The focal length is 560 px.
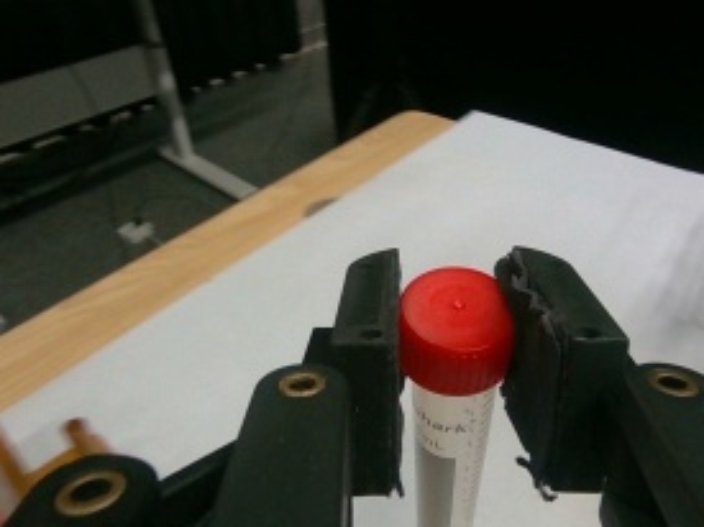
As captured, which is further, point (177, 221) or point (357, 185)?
point (177, 221)

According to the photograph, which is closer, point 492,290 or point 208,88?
point 492,290

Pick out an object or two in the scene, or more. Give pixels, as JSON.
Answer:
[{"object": "clear tube", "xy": [449, 461]}]

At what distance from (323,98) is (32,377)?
2037mm

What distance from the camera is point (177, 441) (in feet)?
1.092

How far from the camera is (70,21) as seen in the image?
1773mm

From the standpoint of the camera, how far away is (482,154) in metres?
0.588

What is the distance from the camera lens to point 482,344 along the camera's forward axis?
8.4 centimetres

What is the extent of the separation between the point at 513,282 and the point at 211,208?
165.5 cm

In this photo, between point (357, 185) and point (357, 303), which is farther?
point (357, 185)

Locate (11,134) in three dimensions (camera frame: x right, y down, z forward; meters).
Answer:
(-0.895, -0.341, 1.559)

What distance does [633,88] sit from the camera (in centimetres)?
100.2

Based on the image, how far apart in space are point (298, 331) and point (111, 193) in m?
1.586

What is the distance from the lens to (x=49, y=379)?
0.405m

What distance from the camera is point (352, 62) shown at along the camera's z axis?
60.48 inches

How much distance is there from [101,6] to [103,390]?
180.3 cm

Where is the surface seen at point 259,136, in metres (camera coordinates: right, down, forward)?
(-0.325, -0.454, 2.050)

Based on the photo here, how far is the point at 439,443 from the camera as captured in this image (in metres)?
0.100
